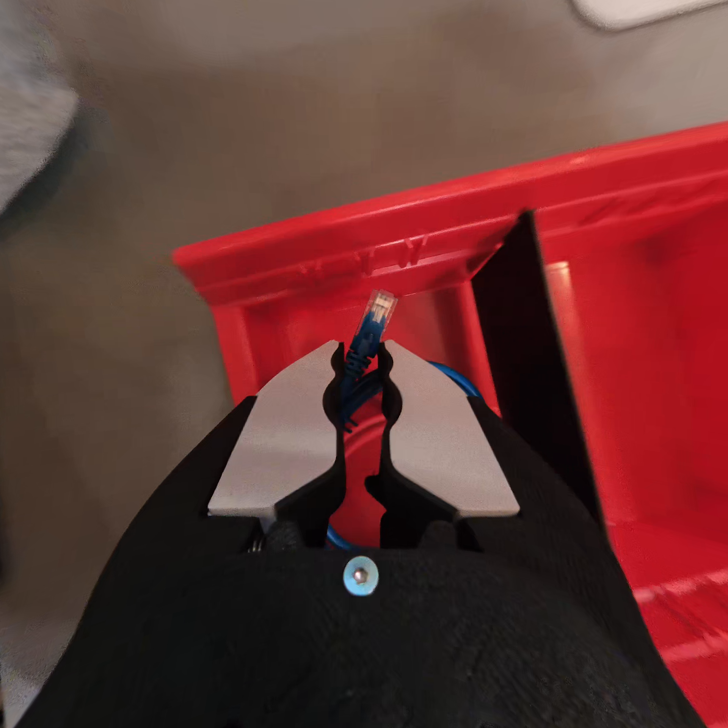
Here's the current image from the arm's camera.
Q: depth from camera for pixel column 556, row 488
A: 6.8 cm.
Q: So which is further, pixel column 28, row 268 or pixel column 331, row 252?
A: Pixel column 28, row 268.
Q: Pixel column 417, row 489 and pixel column 334, row 102: which one is nearer to the camera?
A: Pixel column 417, row 489.
Q: Does pixel column 48, row 134 fall at a range of less than 10 cm from the camera?
A: No.
Q: What's the range from the camera to pixel column 343, row 513?
A: 20.7 cm.
